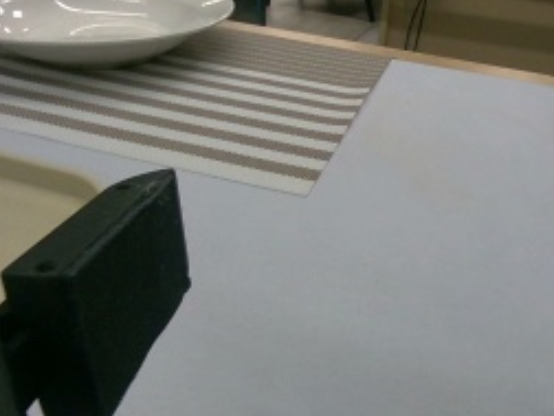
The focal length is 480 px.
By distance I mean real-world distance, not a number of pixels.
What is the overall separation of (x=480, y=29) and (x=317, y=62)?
1190 millimetres

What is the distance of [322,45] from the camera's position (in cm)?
43.5

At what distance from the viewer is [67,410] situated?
0.255ft

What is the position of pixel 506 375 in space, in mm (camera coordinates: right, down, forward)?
(76, 56, 150)

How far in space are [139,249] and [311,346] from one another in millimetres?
94

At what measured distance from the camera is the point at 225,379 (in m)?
0.16

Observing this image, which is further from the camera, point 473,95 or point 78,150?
point 473,95

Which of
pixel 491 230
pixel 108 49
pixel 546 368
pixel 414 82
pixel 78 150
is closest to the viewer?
pixel 546 368

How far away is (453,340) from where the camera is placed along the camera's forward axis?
16.3 centimetres

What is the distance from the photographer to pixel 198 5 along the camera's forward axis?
0.42 meters

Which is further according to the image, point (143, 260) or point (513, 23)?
point (513, 23)

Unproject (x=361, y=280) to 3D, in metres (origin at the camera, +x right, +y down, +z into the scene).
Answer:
(0.034, 0.029, 0.189)

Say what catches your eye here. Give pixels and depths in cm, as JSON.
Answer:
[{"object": "white plate", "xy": [73, 12], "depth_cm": 44.7}, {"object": "striped placemat", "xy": [216, 104], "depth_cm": 32.4}, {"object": "pale blue tabletop", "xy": [436, 269], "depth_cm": 19.2}]

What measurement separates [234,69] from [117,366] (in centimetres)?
32.6

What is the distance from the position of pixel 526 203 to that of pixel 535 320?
8.2cm

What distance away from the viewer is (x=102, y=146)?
0.28 metres

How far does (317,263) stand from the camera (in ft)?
0.65

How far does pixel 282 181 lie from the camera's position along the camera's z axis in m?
0.25
